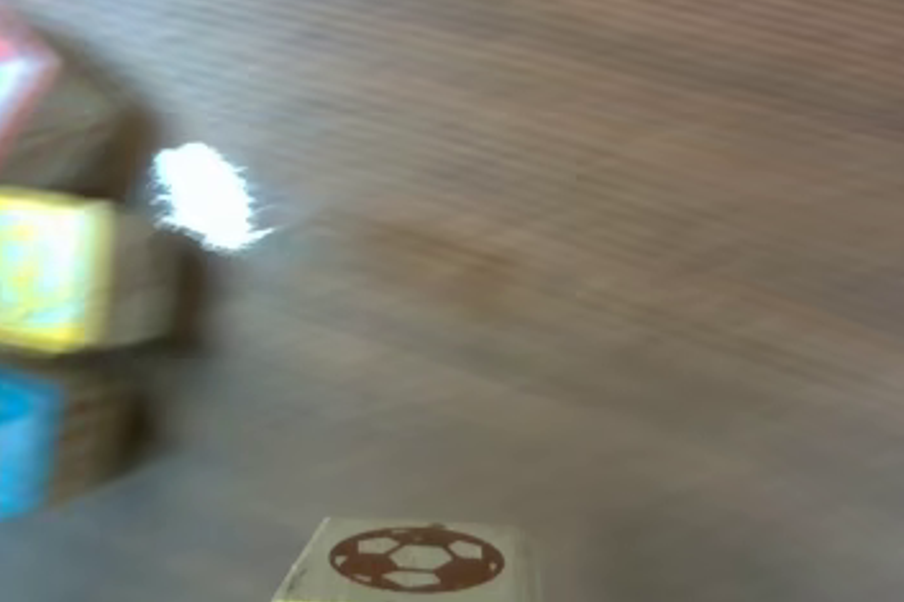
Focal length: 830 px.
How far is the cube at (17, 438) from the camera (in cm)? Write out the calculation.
Real size ~ 3.2 cm
Endpoints: (9, 515), (26, 368)
Size in the image = sqrt((26 - 9)**2 + (515 - 368)**2) = 148 px
Distance from the camera = focal length * real size / size in the image = 830 * 3.2 / 148 = 17.9 cm
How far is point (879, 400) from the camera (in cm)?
16.7
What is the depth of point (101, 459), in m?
0.20
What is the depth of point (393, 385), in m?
0.19
